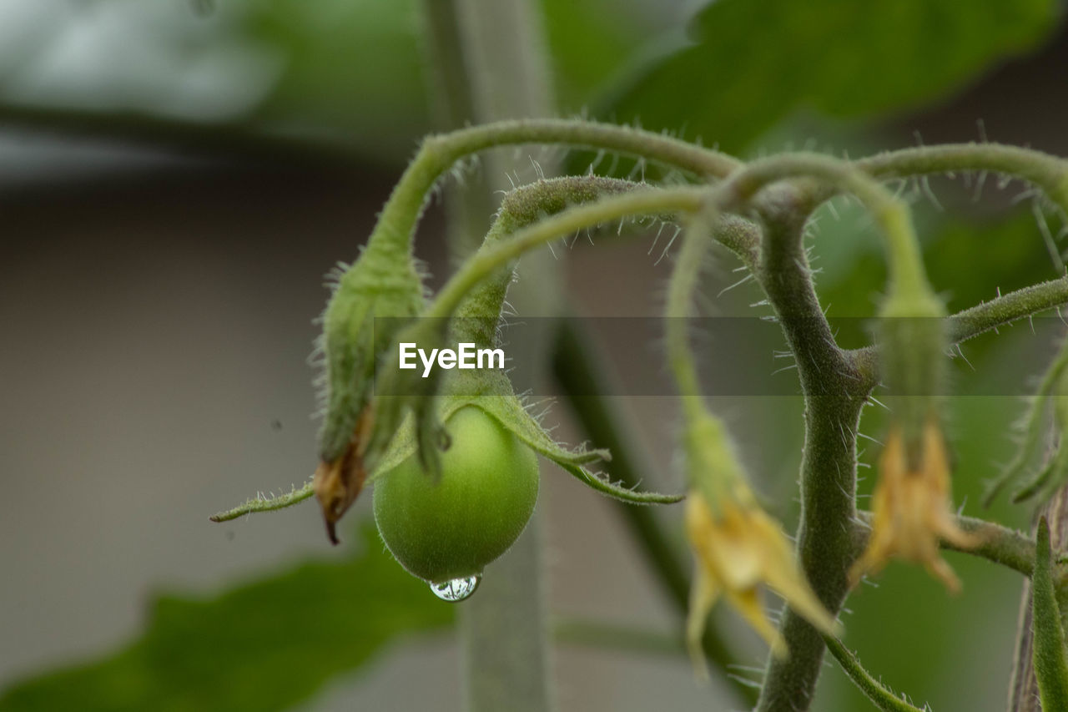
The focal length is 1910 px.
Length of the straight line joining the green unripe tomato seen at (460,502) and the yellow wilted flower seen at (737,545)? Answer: Looks like 3.8 centimeters.
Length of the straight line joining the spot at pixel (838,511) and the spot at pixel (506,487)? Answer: Looks like 2.6 centimeters.
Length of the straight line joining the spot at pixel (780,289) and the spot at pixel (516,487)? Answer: Looks like 3.0 centimeters.
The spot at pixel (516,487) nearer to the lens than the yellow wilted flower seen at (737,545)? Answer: no
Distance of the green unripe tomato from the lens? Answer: Roughly 15.3 centimeters from the viewpoint.
